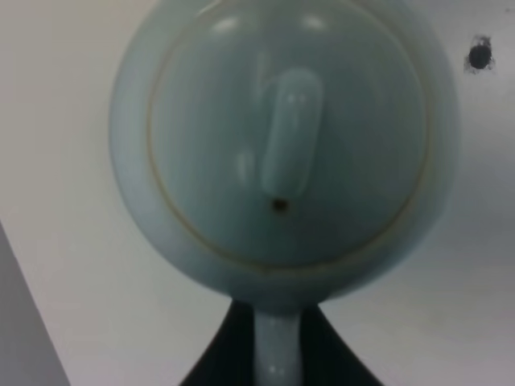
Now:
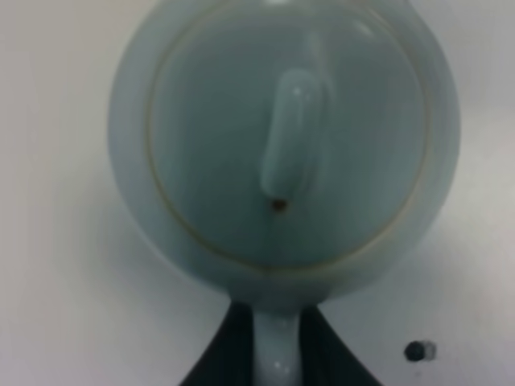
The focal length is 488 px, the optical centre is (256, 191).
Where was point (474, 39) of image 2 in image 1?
out of view
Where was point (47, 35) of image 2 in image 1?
[56, 71]
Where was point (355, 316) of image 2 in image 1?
[449, 258]
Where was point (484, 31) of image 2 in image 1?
out of view
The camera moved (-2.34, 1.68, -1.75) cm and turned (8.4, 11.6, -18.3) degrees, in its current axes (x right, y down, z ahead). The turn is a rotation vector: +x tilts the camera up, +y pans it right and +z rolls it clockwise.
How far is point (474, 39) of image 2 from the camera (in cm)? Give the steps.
Same point in image 1: out of view, so can't triangulate
Depth: about 19.3 cm
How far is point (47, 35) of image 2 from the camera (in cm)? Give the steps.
Same point in image 1: (56, 71)
Lens distortion: small
With the camera's turn undone = (56, 71) rotated by (-8.4, -11.6, 18.3) degrees = (-18, 59)
Shift in x = -18 - 47 = -65 px
Pixels from centre = -18 - 256 = -274 px
Depth = (focal length * move right - pixels from centre * move ahead) / shift = (488 * (-2.34) - (-274) * (-1.75)) / (-65) = (-1141.92 - 479.5) / (-65) = -1621.42 / (-65) = 24.9 cm
